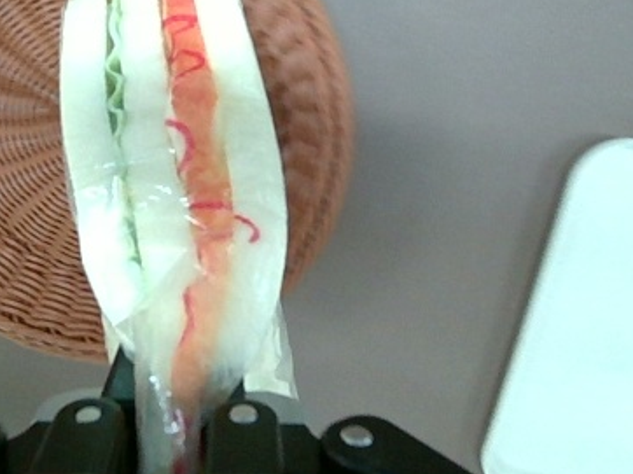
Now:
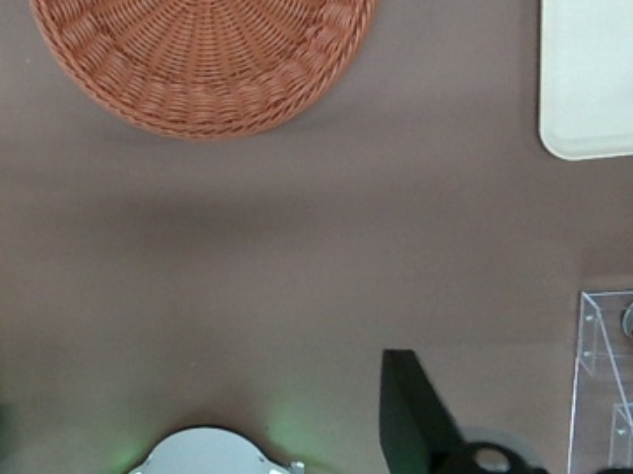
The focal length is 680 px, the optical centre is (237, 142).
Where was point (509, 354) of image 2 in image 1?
out of view
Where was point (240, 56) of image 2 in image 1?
hidden
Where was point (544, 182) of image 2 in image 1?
out of view
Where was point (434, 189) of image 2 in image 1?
out of view
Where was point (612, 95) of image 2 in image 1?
[586, 433]
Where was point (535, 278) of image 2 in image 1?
out of view
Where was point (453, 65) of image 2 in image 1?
[398, 336]
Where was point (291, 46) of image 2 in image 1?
hidden
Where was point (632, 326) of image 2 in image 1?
out of view
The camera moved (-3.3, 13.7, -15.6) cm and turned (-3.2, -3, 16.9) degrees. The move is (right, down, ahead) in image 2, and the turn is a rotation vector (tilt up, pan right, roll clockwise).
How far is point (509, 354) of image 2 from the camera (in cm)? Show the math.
In image 1: out of view, so can't triangulate
Depth by eye ≈ 70.2 cm
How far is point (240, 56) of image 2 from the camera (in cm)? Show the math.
In image 1: hidden, so can't triangulate
Depth by eye ≈ 61.3 cm
